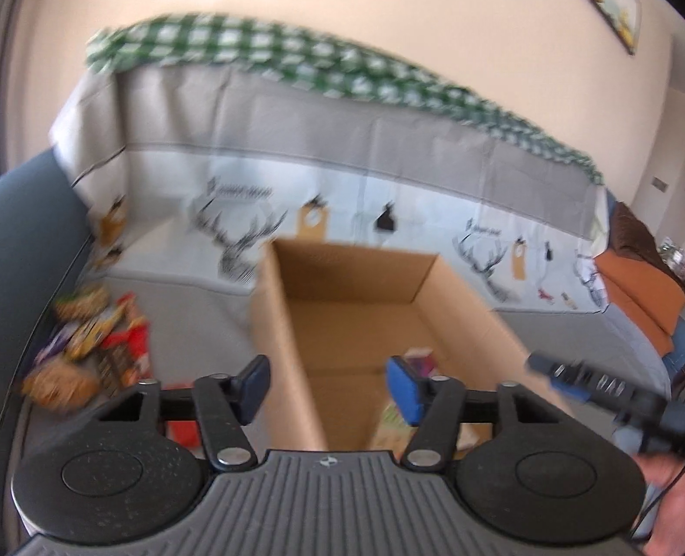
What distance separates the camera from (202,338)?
39.6 centimetres

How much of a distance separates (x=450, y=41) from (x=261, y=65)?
21.81 inches

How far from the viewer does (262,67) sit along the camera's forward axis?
1.632ft

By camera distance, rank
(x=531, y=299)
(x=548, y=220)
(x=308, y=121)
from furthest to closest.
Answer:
(x=548, y=220), (x=531, y=299), (x=308, y=121)

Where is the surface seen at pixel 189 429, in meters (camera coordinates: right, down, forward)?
(-0.153, 0.152, 0.273)

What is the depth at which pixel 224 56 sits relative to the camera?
0.462 meters

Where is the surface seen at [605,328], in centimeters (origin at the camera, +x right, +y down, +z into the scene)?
(90.2, 16.5, 82.3)

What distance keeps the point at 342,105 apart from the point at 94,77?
0.500 meters

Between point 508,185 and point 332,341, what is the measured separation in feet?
2.330

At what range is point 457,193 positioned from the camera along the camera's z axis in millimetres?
760

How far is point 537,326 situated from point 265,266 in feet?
2.228

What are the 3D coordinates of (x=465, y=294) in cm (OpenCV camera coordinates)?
(18.2, 2.4, 45.4)

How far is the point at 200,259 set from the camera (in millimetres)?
531

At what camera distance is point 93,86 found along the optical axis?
369 millimetres

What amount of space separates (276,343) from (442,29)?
90.4 cm

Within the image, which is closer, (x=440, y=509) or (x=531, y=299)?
(x=440, y=509)

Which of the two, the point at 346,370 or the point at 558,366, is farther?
the point at 346,370

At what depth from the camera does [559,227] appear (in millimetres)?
946

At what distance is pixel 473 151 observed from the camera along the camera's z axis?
73.9 cm

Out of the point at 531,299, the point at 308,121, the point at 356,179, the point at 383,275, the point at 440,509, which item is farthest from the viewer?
the point at 531,299

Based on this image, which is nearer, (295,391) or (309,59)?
(295,391)

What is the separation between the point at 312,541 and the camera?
0.037 meters

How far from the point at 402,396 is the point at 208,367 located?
0.318m
